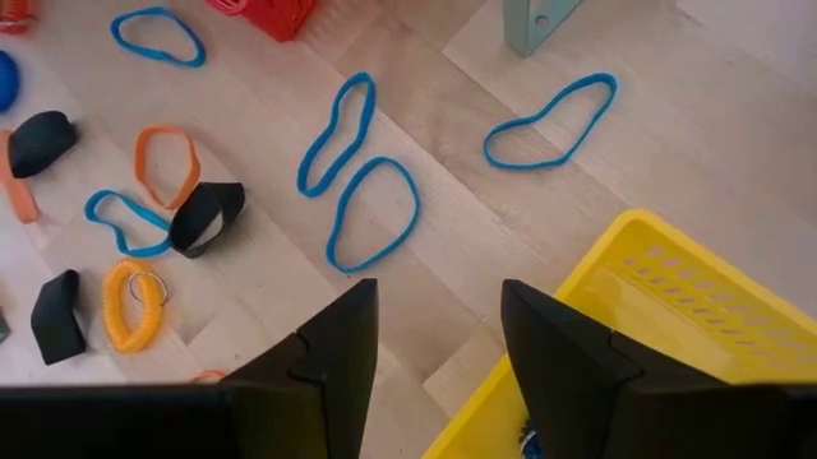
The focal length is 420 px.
Question: How far off is the red basket at (278, 23) from the fingertips in each gripper direction? Round it.
Answer: 9 centimetres to the left, then 8 centimetres up, then 18 centimetres forward.

Question: In this picture, the yellow basket at (651, 284) is left of the gripper or right?
Answer: Right.

Question: How far should the end effector advance along its axis to be level with the yellow basket at (651, 284)? Round it.
Answer: 7 centimetres.

Question: In the image from the wrist camera, what shift lines the gripper up on the yellow coil? Round it.
Answer: 18 centimetres to the left, then 10 centimetres down.

Question: How far away along the pointing direction is the yellow coil from the gripper fingertips? Round it.
Answer: 12 centimetres.

